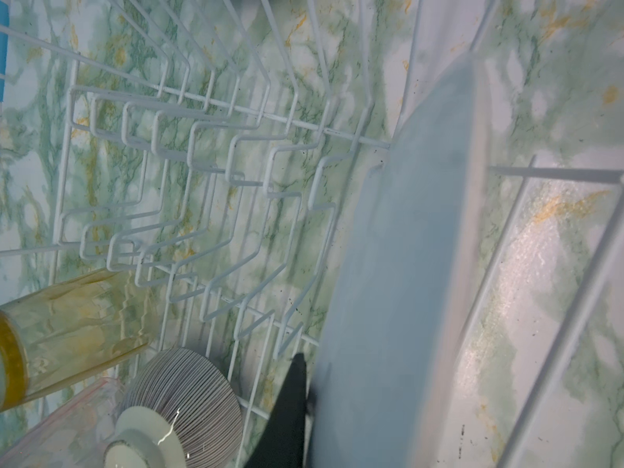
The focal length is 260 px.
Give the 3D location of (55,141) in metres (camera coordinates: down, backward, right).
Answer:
(-0.100, -0.304, -0.292)

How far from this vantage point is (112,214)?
292 millimetres

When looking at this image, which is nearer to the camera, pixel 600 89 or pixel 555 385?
pixel 600 89

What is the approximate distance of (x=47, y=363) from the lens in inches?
7.28

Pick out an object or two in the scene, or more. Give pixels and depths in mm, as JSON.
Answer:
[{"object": "plate dividers", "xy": [212, 194], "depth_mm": 247}]

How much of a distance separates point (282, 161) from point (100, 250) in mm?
241

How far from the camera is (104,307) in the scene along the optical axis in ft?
0.730

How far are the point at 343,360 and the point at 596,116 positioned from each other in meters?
0.210

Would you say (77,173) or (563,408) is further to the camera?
(77,173)

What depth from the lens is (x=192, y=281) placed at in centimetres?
26.9

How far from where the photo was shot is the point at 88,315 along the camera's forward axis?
212mm

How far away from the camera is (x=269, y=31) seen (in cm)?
20.7

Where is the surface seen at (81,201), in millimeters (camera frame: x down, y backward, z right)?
(-36, -304, -260)

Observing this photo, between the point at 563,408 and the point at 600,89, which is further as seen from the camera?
the point at 563,408

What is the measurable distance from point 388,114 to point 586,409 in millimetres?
234

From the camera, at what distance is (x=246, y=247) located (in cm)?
24.4

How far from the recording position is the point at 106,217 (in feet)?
0.969

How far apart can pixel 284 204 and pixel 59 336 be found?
0.181 meters
